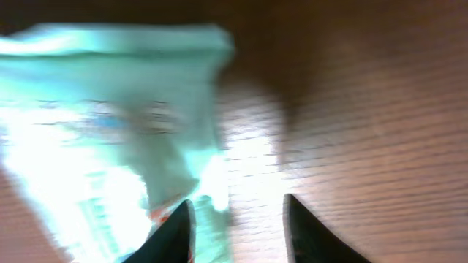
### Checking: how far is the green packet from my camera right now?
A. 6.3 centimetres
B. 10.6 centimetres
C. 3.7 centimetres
B

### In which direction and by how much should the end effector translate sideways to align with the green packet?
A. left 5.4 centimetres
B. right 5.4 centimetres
A

